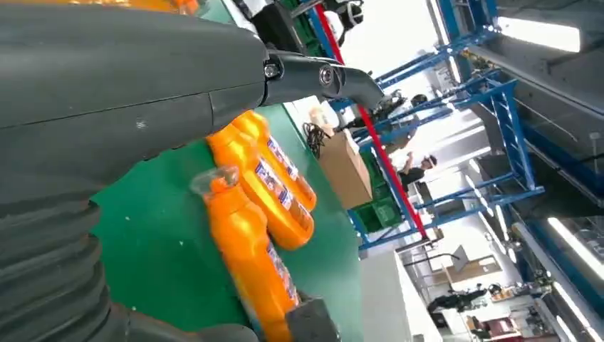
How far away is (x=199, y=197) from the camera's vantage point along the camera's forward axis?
451mm

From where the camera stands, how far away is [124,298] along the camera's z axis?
0.945 ft

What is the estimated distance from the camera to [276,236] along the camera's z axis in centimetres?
54.6
